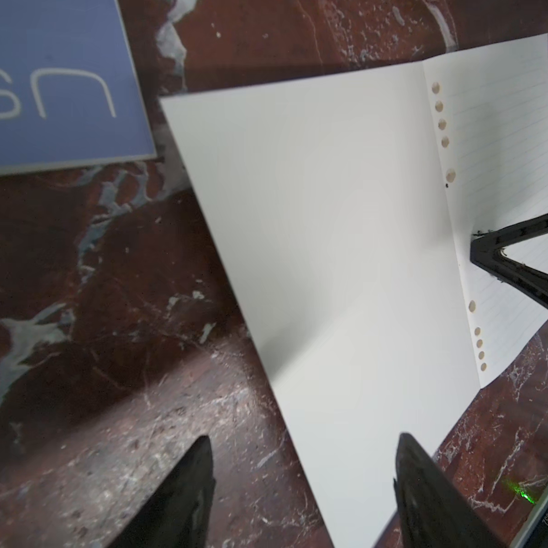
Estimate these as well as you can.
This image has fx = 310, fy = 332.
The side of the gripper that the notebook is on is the right.
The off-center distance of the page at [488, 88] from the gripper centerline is 4.9 in to the right.
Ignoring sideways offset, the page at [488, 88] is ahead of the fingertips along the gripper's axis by 6.9 in.
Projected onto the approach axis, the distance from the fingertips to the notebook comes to 3.8 in.
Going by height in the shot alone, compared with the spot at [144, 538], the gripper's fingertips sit higher.
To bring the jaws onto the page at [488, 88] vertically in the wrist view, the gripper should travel 3.9 in up.
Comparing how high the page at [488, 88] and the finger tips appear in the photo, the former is higher.
